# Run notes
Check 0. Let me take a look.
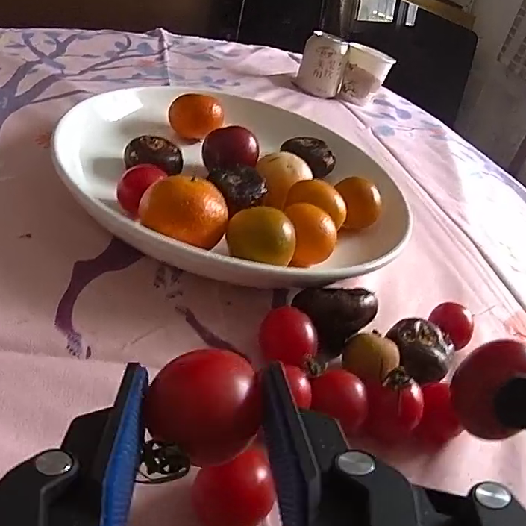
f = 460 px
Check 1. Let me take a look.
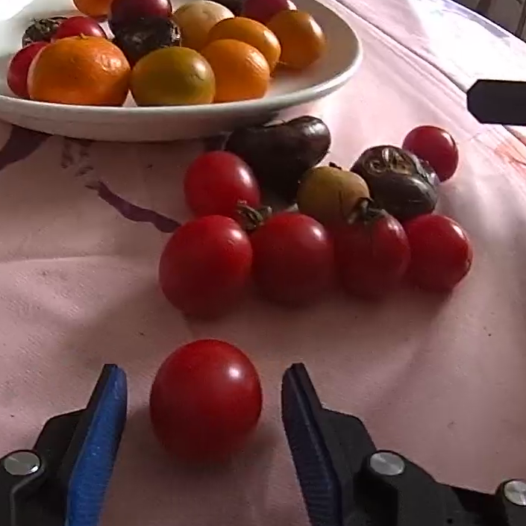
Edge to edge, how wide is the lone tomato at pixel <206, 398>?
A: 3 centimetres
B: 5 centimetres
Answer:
A
